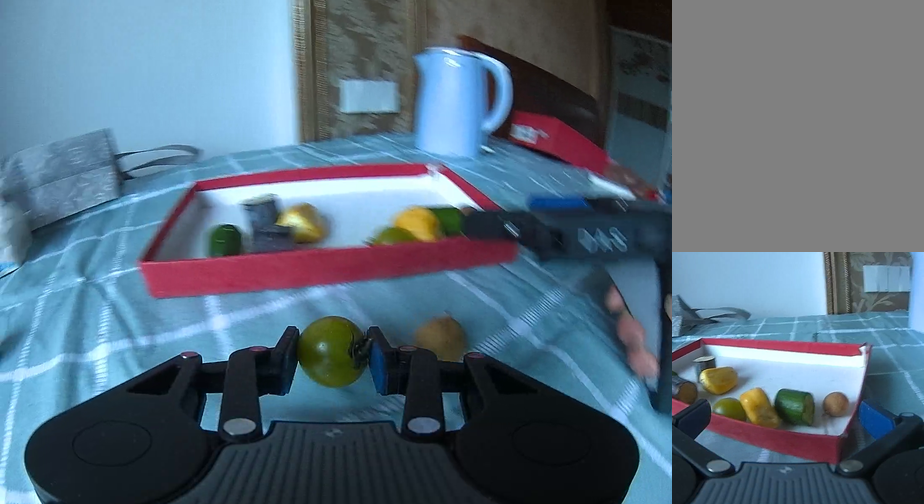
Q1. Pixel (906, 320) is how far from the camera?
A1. Approx. 543 millimetres.

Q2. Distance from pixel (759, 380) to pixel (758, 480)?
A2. Approx. 271 millimetres.

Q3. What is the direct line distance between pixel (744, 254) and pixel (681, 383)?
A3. Approx. 624 millimetres.

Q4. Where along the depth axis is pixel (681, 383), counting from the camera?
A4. Approx. 253 millimetres.

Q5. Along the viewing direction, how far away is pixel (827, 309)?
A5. Approx. 716 millimetres.

